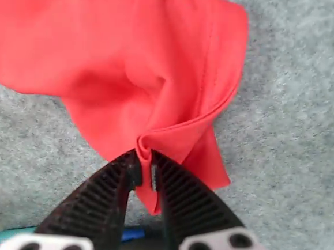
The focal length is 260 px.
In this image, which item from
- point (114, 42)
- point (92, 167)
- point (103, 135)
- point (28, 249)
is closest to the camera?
point (28, 249)

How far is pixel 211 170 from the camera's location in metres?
0.169

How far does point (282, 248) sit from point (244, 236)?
0.561 ft

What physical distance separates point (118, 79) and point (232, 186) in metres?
0.112

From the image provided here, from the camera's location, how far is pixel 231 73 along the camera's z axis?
0.136 metres

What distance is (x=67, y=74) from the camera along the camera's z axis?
0.138 m

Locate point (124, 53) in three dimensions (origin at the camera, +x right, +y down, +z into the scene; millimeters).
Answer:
(-22, -37, 134)

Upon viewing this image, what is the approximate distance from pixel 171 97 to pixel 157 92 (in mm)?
10

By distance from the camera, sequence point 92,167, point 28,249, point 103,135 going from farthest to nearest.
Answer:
point 92,167 > point 103,135 > point 28,249

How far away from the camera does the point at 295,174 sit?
0.600 ft

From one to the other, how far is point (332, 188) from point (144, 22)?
6.60 inches

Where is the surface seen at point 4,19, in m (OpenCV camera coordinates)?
(-0.086, -0.056, 0.136)

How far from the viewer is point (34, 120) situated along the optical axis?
0.569ft

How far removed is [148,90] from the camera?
0.471 feet

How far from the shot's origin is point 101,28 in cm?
13.2

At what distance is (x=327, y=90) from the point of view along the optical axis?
153 millimetres

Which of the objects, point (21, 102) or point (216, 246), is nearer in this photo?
point (216, 246)

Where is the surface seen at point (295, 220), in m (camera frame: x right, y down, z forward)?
(0.097, 0.072, 0.203)

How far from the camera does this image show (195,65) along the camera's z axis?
0.140 meters

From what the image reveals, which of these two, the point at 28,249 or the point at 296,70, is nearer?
the point at 28,249

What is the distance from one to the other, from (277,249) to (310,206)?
52 millimetres

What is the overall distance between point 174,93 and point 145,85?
0.017m

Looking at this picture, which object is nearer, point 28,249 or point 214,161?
point 28,249
